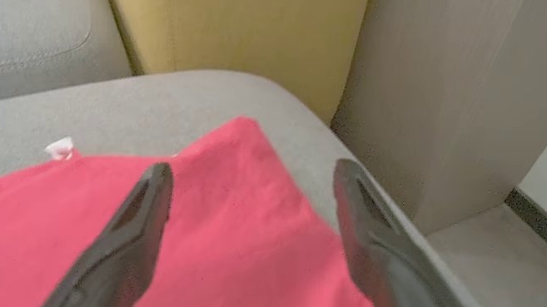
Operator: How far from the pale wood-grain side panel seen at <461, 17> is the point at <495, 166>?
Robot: 0.282 metres
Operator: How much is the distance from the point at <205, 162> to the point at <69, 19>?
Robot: 0.403 metres
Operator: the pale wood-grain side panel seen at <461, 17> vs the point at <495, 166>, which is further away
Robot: the point at <495, 166>
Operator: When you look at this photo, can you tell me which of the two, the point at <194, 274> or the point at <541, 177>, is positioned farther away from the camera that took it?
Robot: the point at <541, 177>
